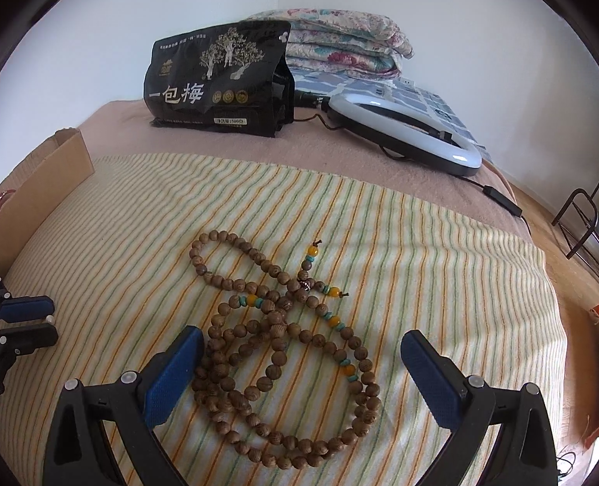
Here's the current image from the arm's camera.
[INFO] d(the spot at (409, 389), the spot at (381, 377)) (mm): 18
[INFO] the spot at (215, 223) depth estimate (mm): 158
[INFO] the spot at (239, 332) camera range (mm): 104
[INFO] greater camera distance (the spot at (225, 172), the spot at (210, 374)): spot at (225, 172)
[INFO] the spot at (409, 389) range from camera (mm): 94
